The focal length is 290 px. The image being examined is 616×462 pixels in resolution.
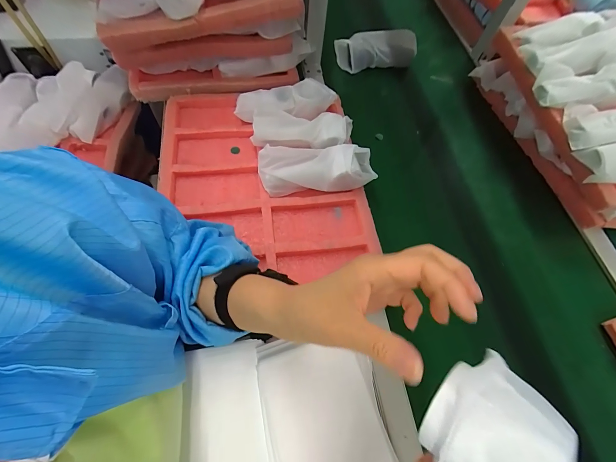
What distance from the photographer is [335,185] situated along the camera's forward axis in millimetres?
473

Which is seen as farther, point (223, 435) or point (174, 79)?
point (174, 79)

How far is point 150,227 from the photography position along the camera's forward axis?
26.4 centimetres

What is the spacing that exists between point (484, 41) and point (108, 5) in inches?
30.82

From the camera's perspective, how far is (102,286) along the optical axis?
200 millimetres

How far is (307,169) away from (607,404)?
1.927 feet

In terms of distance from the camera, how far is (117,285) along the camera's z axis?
0.680 feet

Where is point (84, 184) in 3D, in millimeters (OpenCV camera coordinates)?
(-162, -34, 209)

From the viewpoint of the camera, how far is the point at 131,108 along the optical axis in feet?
2.098

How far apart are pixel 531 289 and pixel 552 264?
6.0 centimetres

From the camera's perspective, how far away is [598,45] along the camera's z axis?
51.3cm

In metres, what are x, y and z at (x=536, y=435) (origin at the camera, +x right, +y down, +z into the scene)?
(0.104, 0.093, 0.132)

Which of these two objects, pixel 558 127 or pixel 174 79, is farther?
pixel 174 79

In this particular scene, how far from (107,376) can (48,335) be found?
0.166 ft

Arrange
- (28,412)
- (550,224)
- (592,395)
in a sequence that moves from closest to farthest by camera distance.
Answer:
(28,412) → (592,395) → (550,224)

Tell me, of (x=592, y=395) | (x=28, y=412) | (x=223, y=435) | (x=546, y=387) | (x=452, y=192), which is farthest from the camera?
(x=452, y=192)

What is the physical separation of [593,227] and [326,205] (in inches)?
18.76

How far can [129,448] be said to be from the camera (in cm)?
22.5

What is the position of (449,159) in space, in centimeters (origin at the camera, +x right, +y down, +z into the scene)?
(36.9, -18.7, 75.8)

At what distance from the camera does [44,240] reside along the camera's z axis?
0.547ft

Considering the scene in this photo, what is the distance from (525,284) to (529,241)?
89 mm

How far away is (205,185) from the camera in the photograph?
0.494m

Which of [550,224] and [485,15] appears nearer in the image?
[550,224]
